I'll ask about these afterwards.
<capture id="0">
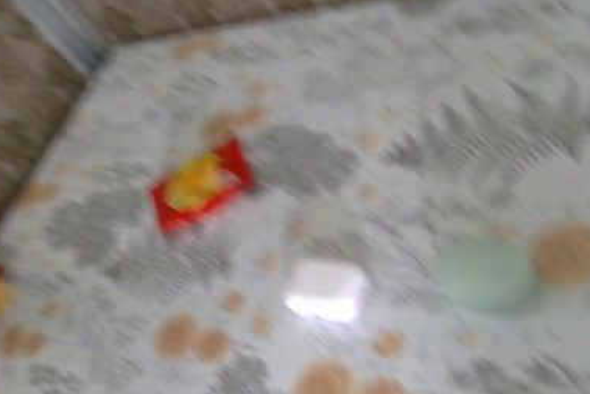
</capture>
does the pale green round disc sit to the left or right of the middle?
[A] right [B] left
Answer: [A] right
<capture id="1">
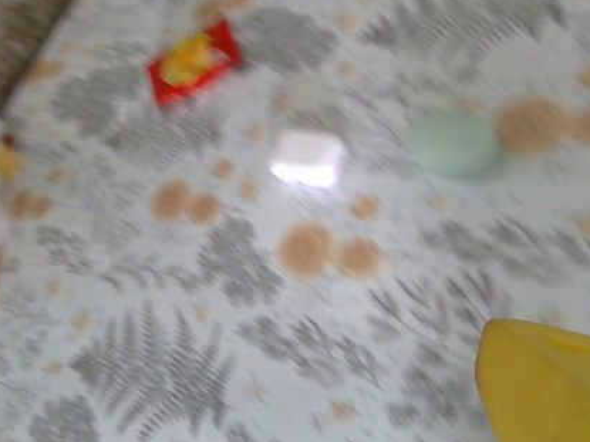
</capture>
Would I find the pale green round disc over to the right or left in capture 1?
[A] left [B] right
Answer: [B] right
